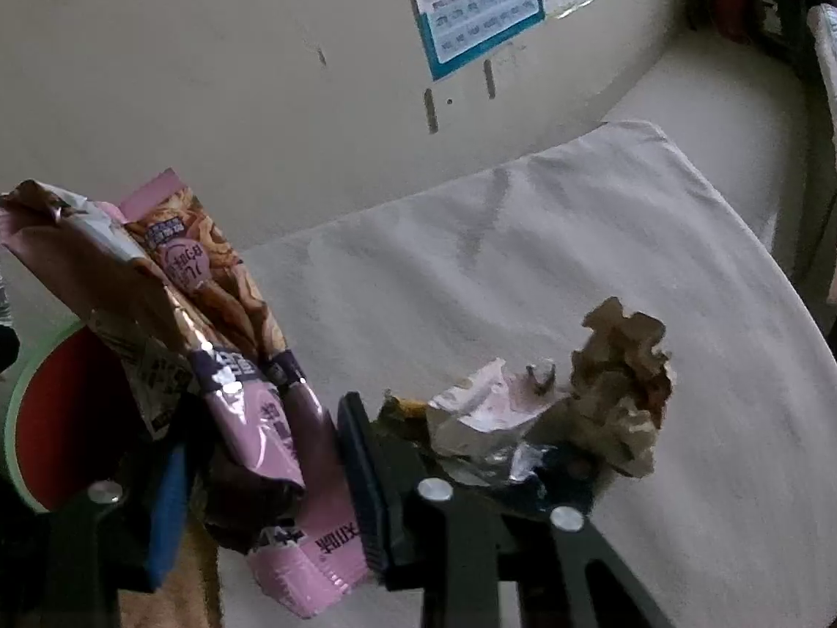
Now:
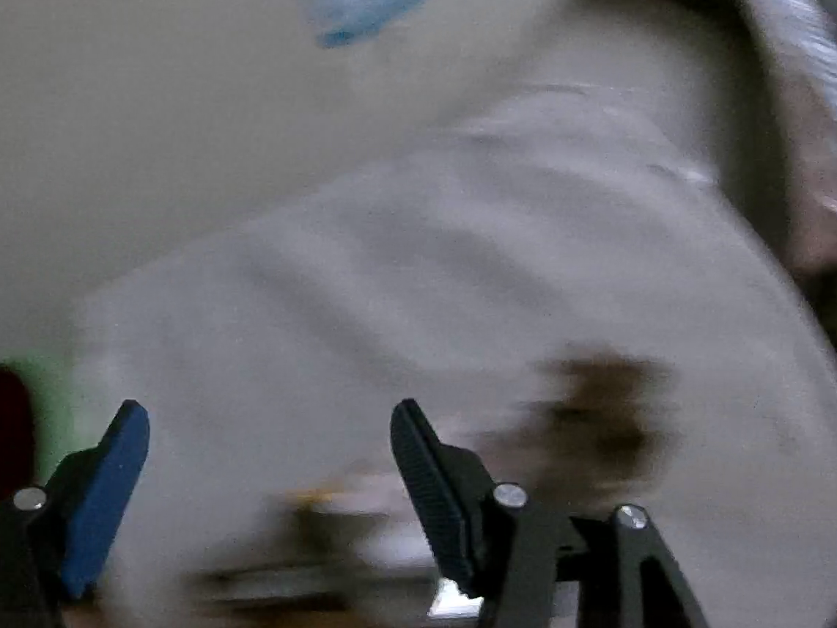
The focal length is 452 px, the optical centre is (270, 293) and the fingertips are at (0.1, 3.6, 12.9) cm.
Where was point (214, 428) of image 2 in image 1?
[320, 367]
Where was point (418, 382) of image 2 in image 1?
[487, 339]
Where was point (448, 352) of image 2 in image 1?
[514, 320]
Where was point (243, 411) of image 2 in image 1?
[344, 354]
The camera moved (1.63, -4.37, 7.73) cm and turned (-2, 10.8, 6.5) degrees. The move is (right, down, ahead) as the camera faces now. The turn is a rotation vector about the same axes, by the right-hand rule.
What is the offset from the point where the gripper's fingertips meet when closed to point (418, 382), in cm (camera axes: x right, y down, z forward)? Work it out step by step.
In image 1: (487, 339)
Lens distortion: large, but it has little effect on this depth
Corrected for the turn = (487, 339) rotated by (2, -10.8, -6.5) degrees = (392, 302)
Parallax in y = 302 − 382 = -80 px
Pixels from centre = 302 − 293 = 9 px
Depth = (focal length × move down − pixels from centre × move ahead) ÷ parallax = (452 × (-4.37) − 9 × 7.73) ÷ (-80) = (-1975.24 − 69.57) ÷ (-80) = -2044.81 ÷ (-80) = 25.6 cm
Right of the camera ≈ 8.9 cm
Down from the camera ≈ 5.3 cm
Offset = (right, down, depth) − fingertips = (8.9, 5.3, 25.6) − (0.1, 3.6, 12.9) = (8.8, 1.7, 12.7) cm
Between the fingers? no
